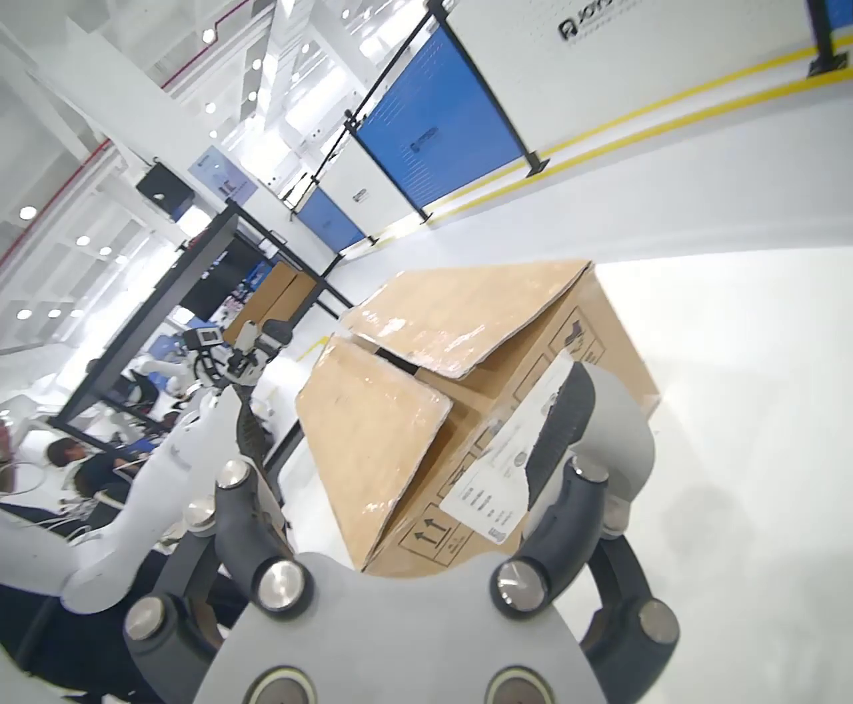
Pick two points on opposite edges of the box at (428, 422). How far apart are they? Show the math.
Real size ≈ 28.6 cm
Endpoints: (317, 465), (632, 346)
Apparent size = √((632 - 317)² + (465 - 346)²) = 337 px
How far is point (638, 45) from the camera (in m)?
1.332
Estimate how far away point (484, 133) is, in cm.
222.6
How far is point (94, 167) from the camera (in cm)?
390.7
